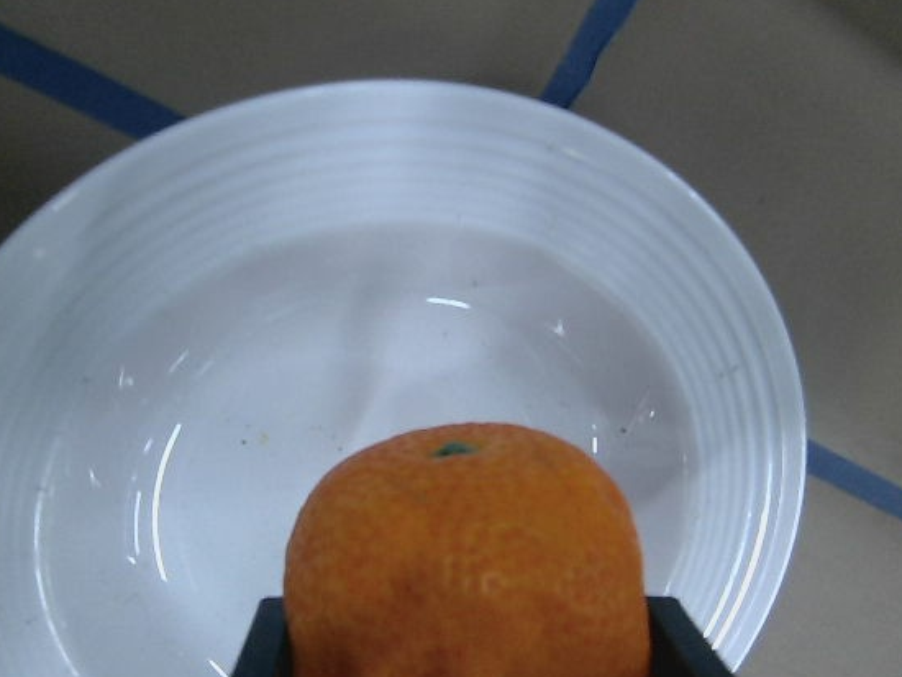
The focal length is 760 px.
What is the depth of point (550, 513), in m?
0.137
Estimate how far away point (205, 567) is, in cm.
20.5
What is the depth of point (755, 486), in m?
0.205
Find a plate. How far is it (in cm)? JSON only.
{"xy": [314, 272], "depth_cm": 17.3}
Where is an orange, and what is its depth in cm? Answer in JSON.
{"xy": [468, 612], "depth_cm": 12.7}
